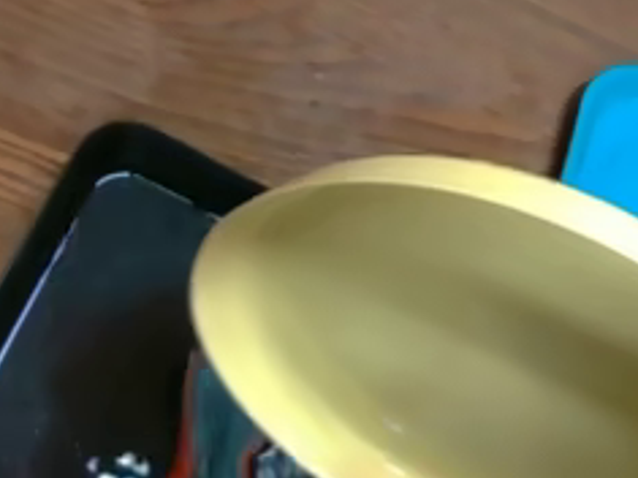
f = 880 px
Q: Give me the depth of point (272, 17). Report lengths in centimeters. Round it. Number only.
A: 50
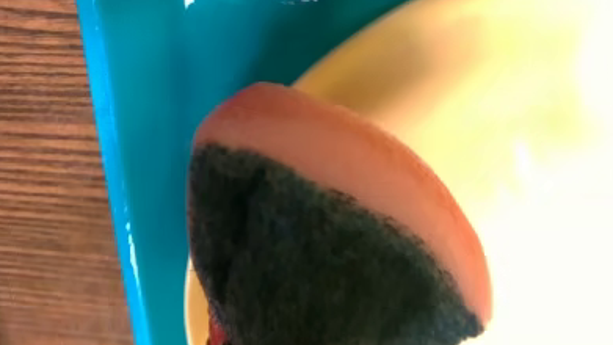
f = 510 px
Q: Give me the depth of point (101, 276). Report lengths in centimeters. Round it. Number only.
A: 16
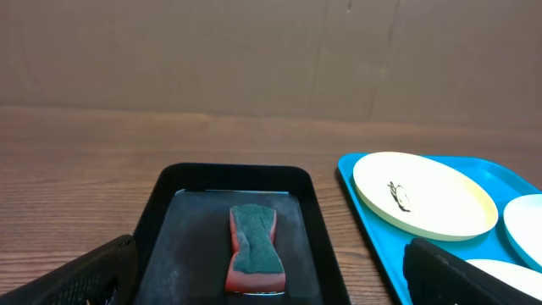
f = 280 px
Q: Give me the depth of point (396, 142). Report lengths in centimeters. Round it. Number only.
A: 55
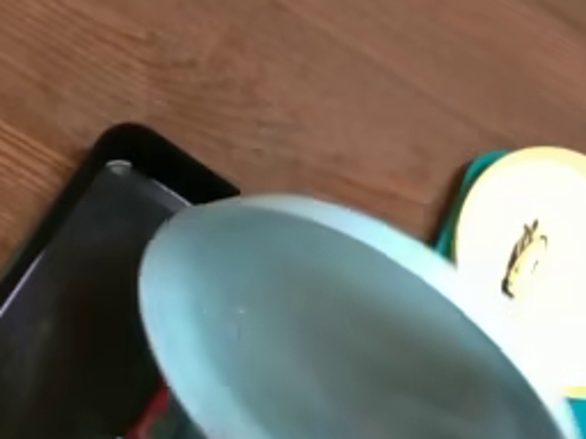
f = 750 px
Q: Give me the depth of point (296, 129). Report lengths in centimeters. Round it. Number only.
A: 56
